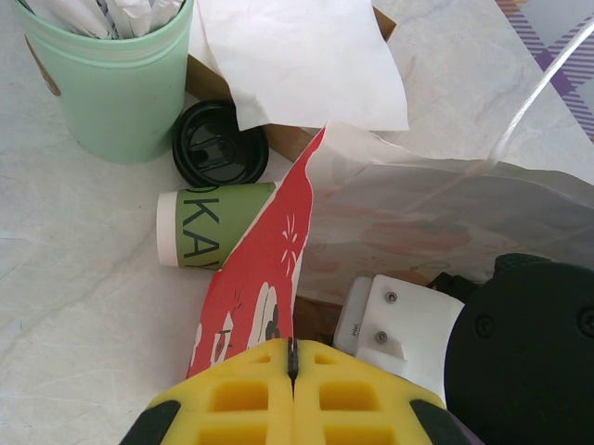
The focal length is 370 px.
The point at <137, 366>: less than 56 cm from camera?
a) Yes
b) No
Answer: a) Yes
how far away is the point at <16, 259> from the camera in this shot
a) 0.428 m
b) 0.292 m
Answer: b) 0.292 m
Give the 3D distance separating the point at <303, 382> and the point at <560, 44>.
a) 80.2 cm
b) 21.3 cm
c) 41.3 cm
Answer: a) 80.2 cm
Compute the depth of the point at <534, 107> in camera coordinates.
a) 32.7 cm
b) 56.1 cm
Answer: b) 56.1 cm
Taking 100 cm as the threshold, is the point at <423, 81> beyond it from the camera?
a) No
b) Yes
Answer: a) No
